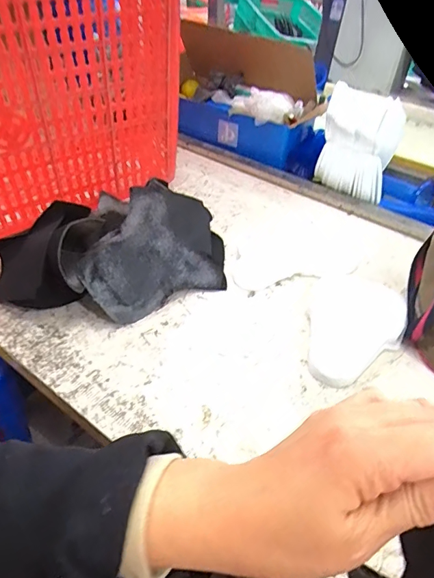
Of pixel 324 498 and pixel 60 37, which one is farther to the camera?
pixel 60 37

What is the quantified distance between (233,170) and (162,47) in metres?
0.30

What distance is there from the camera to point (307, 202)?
77.9 centimetres

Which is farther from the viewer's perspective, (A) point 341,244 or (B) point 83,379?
(A) point 341,244

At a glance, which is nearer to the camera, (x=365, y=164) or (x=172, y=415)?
(x=172, y=415)

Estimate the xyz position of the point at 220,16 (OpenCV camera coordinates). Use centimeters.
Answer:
(0.7, -58.0, 93.0)

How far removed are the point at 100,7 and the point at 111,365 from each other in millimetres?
430

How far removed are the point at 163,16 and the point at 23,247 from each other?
1.157ft

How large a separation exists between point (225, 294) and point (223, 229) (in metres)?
0.15

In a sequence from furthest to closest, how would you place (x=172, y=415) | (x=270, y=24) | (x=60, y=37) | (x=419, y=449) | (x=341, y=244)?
(x=270, y=24), (x=341, y=244), (x=60, y=37), (x=172, y=415), (x=419, y=449)

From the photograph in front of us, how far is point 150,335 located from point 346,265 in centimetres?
30.8

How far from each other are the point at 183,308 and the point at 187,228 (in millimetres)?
114

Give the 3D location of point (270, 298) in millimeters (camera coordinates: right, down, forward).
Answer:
(73, 14, 600)

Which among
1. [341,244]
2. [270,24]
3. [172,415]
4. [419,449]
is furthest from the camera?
[270,24]

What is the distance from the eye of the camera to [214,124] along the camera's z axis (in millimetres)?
887

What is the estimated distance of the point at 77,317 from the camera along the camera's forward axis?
56.6 cm

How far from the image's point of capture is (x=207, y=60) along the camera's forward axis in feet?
2.97

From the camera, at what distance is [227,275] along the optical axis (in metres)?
0.62

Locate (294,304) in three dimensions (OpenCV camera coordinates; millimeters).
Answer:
(104, 21, 588)

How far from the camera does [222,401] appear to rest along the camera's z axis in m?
0.48

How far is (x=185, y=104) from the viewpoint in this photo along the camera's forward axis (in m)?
0.96

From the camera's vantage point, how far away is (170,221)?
23.78 inches

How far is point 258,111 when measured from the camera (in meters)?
0.81
